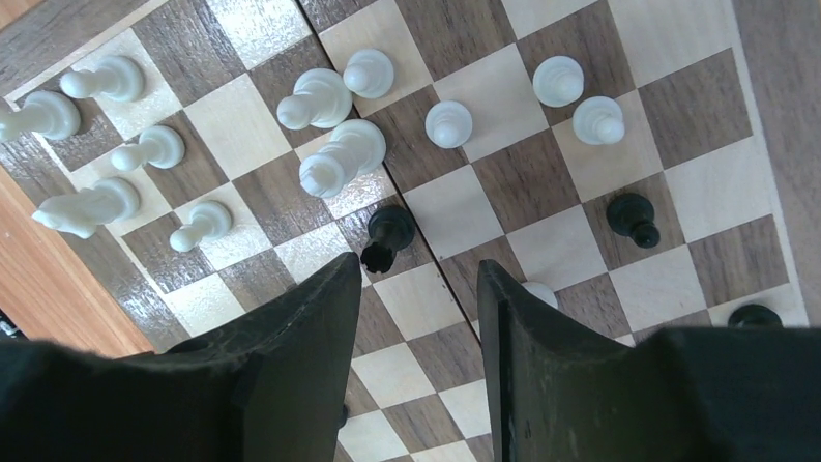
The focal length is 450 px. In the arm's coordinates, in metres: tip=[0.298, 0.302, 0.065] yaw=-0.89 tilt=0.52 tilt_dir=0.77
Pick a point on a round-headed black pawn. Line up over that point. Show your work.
Round-headed black pawn: at (754, 316)
Where the gripper would land: (423, 237)
Error right in the image ≈ 0.127 m
Error up in the image ≈ -0.029 m
Image right, in the arm's axes = (cos(yaw), sin(yaw)) = (cos(-0.89), sin(-0.89)) = (0.629, -0.777)
Image up, in the arm's axes = (-sin(yaw), cos(yaw)) = (0.777, 0.629)
Move = error right × image right + error up × image up = 0.127 × (0.629, -0.777) + (-0.029) × (0.777, 0.629) = (0.057, -0.117) m
Target = tip + move = (0.298, 0.302) + (0.057, -0.117) = (0.355, 0.185) m
Distance to move = √(0.057² + (-0.117)²) = 0.130 m
Lined up to begin with (within 0.02 m)? 0.130 ≥ 0.02, so no
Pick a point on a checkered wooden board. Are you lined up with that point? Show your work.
Checkered wooden board: at (507, 197)
Where the gripper would land: (423, 237)
Error right in the image ≈ 0.032 m
Error up in the image ≈ 0.017 m
Image right, in the arm's axes = (cos(yaw), sin(yaw)) = (cos(-0.89), sin(-0.89)) = (0.629, -0.777)
Image up, in the arm's axes = (-sin(yaw), cos(yaw)) = (0.777, 0.629)
Move = error right × image right + error up × image up = 0.032 × (0.629, -0.777) + 0.017 × (0.777, 0.629) = (0.033, -0.014) m
Target = tip + move = (0.298, 0.302) + (0.033, -0.014) = (0.331, 0.288) m
Distance to move = √(0.033² + (-0.014)²) = 0.036 m
Lined up (within 0.02 m)? 0.036 ≥ 0.02, so no
